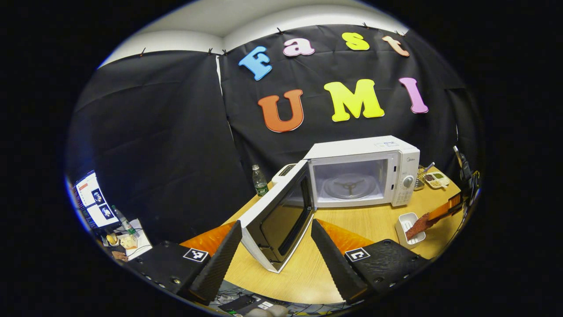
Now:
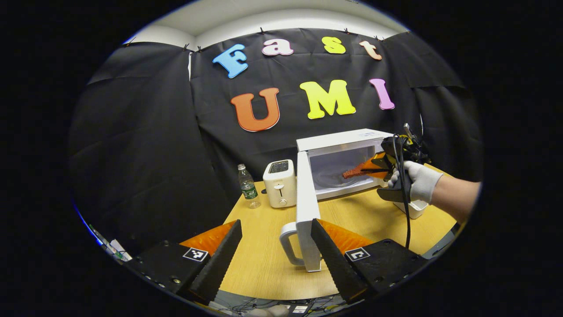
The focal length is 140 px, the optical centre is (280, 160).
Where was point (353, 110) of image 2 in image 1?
[382, 113]
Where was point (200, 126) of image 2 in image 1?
[231, 125]
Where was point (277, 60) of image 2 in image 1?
[299, 61]
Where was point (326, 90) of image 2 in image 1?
[352, 91]
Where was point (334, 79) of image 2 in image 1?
[361, 78]
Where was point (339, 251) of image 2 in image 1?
on the gripper
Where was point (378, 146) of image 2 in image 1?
[393, 160]
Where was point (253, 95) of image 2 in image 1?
[278, 97]
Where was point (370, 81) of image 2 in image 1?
[400, 80]
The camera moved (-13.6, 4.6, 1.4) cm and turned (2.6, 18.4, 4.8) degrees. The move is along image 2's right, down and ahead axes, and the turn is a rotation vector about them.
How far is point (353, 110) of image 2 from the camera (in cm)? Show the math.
In image 1: (382, 113)
Lens distortion: too large to triangulate
Estimated depth ≈ 79.8 cm
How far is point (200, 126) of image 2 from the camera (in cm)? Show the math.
In image 1: (231, 125)
Lens distortion: too large to triangulate
Estimated depth ≈ 75.1 cm
